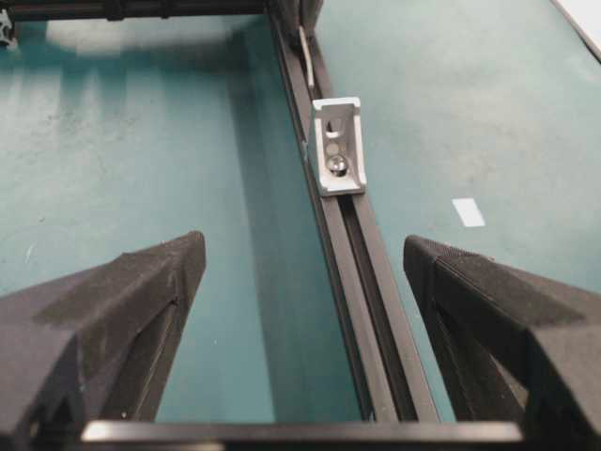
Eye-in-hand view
The smooth black rail near (352, 272): more than 10 centimetres from the lens or not? (yes/no)
=> yes
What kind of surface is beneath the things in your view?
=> It is a flat, dull green surface with small specks and marks on it.
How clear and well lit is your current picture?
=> The picture is fairly clear and evenly lit, with some soft shadows on the surface.
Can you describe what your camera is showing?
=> Two dark gripper fingers reach in over a green surface, where a silver metal bracket with a screw in it sits on a long, dark, grooved rail.
the depth at the point at (399, 231)?
=> roughly 27.7 centimetres
Please report the distance between the lens and the shiny silver metal fitting near (338, 145).
=> roughly 24.9 centimetres
